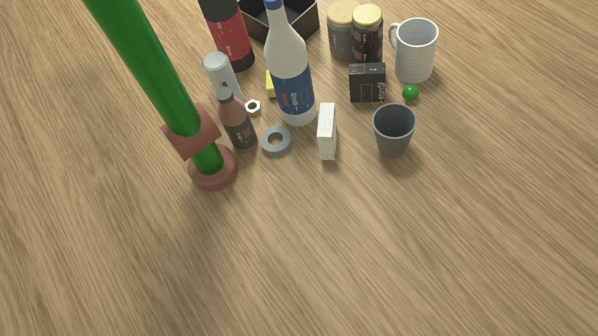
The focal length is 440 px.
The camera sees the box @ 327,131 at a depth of 813 millimetres.
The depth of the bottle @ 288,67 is 777 millimetres.
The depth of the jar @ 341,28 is 921 millimetres.
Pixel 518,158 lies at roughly 822 millimetres from the camera.
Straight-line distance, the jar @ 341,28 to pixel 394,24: 108 millimetres.
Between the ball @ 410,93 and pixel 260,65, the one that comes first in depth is the ball @ 410,93.
